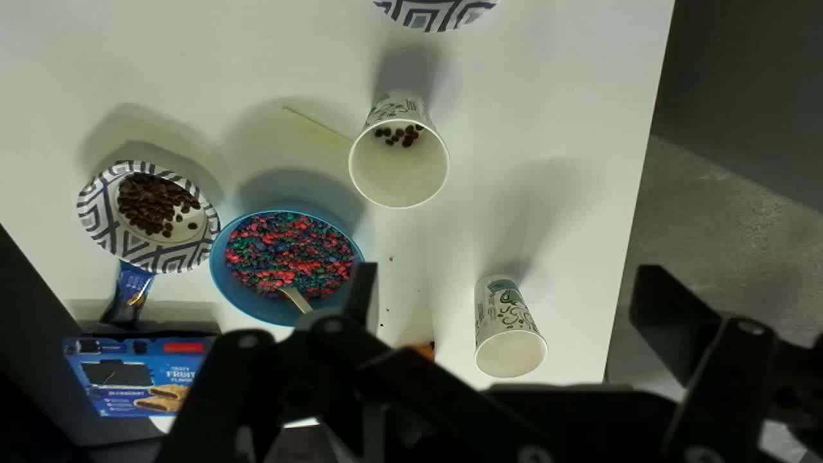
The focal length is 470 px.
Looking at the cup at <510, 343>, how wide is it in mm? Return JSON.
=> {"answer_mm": 71}
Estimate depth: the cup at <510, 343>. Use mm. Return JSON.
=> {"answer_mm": 557}
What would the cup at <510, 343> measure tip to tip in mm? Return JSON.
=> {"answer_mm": 124}
